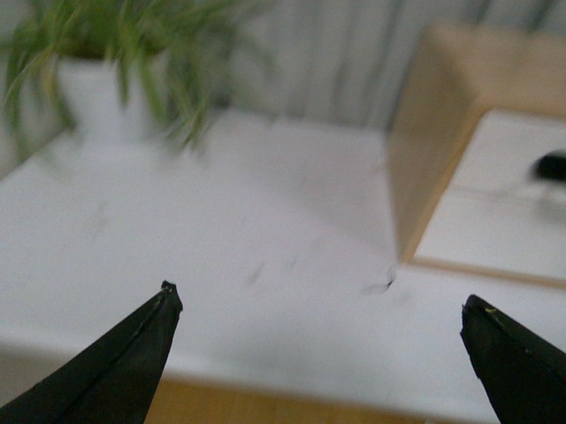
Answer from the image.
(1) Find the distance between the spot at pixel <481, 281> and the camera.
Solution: 407 millimeters
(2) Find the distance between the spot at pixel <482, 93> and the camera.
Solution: 277 millimeters
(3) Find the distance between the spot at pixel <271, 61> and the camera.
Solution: 605 millimeters
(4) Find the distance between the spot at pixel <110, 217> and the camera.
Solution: 444 millimeters
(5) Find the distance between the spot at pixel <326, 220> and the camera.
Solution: 471 millimeters
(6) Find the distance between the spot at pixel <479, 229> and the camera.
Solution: 366 millimeters
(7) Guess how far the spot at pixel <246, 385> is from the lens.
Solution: 304 millimeters
